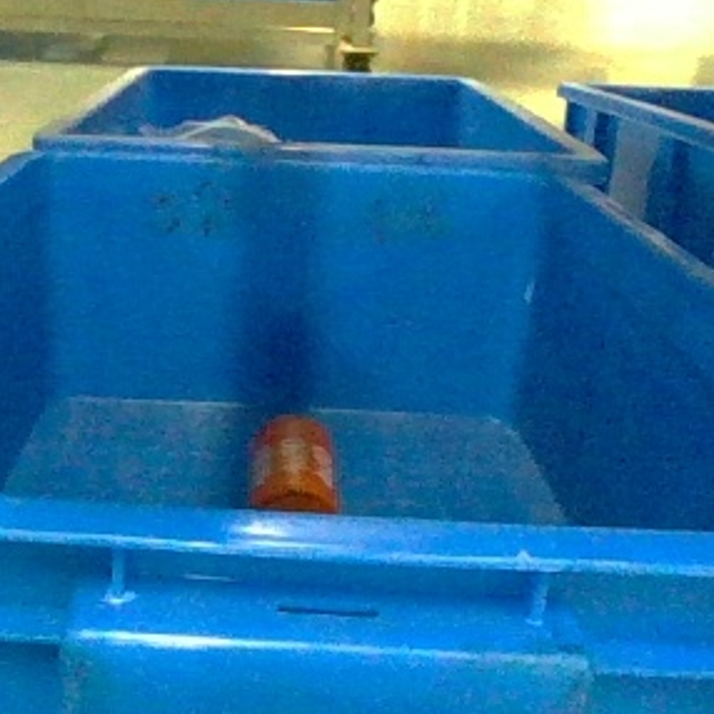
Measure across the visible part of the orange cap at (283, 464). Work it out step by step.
True size ≈ 4.0 cm
Edge pixels: (250, 464), (335, 464)
Size in pixels = 335 − 250 = 85 px
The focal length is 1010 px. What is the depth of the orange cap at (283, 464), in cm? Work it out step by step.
Depth = focal length × true size ÷ size in pixels = 1010 × 4.0 ÷ 85 = 47.5 cm
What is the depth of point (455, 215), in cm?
58.6
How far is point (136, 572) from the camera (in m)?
0.195
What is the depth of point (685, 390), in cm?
38.4
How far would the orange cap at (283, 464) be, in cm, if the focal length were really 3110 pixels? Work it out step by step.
Depth = focal length × true size ÷ size in pixels = 3110 × 4.0 ÷ 85 = 146.4 cm
